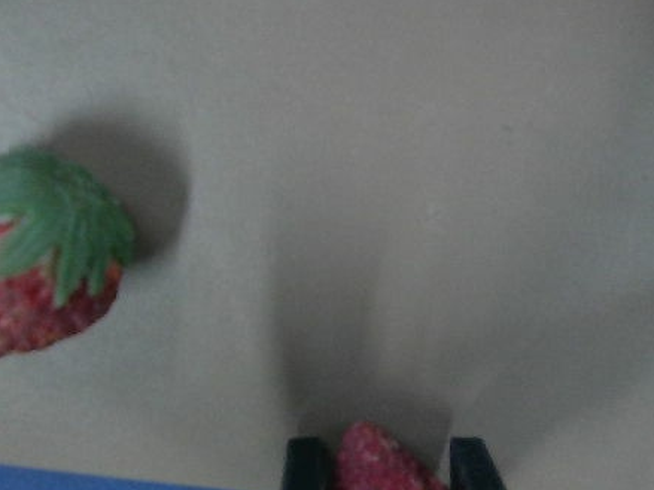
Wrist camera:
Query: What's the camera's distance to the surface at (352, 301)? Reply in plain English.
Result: The distance between the lens and the surface at (352, 301) is 14.2 cm.
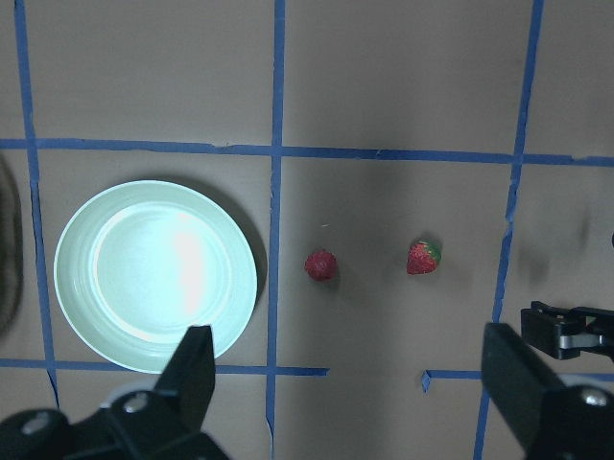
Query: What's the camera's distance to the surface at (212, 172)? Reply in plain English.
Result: The distance between the lens and the surface at (212, 172) is 44.0 cm.
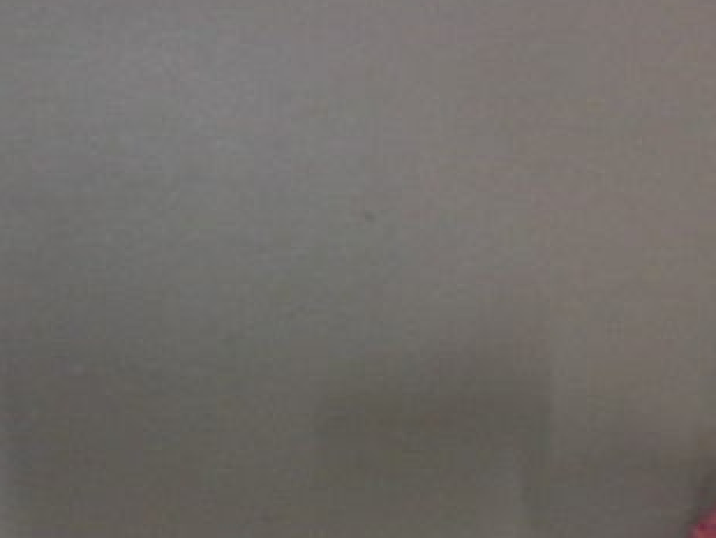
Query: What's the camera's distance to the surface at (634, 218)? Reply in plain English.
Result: The distance between the lens and the surface at (634, 218) is 17.0 cm.
